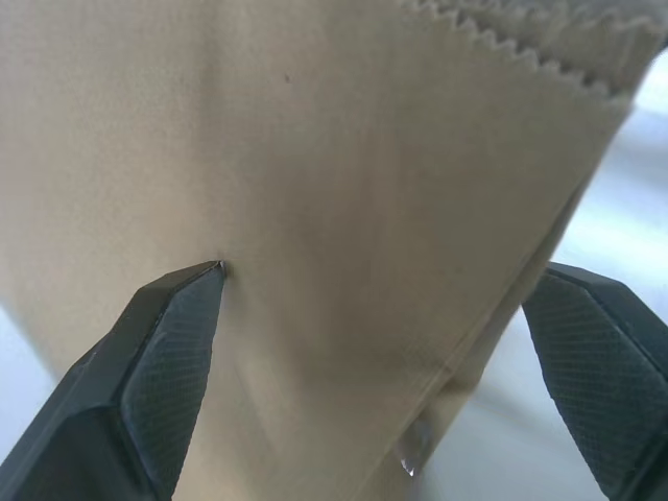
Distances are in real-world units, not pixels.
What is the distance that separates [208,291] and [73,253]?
6.2cm

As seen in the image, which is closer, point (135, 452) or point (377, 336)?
point (135, 452)

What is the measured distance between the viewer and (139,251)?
0.108 metres

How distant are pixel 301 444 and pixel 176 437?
0.038 metres

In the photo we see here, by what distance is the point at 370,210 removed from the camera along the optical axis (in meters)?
0.075

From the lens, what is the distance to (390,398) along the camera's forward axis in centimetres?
8.3

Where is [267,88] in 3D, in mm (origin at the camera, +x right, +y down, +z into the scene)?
(-13, -31, 77)

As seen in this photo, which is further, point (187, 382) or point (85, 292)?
point (85, 292)

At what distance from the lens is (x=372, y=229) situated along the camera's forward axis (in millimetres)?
77

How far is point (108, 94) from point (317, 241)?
2.53 inches

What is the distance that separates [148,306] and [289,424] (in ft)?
0.153

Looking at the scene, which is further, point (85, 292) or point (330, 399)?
point (85, 292)

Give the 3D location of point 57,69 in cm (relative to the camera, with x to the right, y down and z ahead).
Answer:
(-7.1, -4.7, 10.4)

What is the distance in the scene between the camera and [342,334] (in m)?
0.087

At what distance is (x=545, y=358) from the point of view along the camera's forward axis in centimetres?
8.3

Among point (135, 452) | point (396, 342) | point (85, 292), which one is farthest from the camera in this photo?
point (85, 292)

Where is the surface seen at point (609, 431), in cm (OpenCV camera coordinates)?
(4.6, 3.0, 6.8)

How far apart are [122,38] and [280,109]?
0.164ft

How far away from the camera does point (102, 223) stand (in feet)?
0.364

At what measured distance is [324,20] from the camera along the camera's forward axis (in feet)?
0.244

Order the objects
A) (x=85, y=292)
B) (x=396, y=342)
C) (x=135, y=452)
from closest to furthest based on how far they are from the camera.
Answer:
(x=135, y=452) → (x=396, y=342) → (x=85, y=292)

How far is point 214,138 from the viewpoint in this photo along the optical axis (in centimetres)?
9.2

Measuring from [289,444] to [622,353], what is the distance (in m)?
0.074
